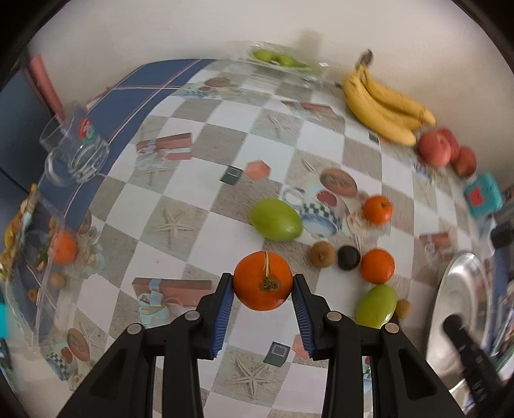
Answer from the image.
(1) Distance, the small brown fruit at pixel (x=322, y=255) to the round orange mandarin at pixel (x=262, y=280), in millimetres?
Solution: ~97 millimetres
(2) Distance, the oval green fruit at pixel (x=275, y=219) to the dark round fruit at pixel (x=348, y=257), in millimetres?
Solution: ~85 millimetres
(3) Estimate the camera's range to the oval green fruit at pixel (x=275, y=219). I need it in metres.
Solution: ~0.18 metres
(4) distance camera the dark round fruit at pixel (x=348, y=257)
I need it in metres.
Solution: ~0.19 metres
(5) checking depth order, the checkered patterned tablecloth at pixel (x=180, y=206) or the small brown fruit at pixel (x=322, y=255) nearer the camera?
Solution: The small brown fruit
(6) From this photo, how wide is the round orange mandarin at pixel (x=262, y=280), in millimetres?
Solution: ~34 millimetres
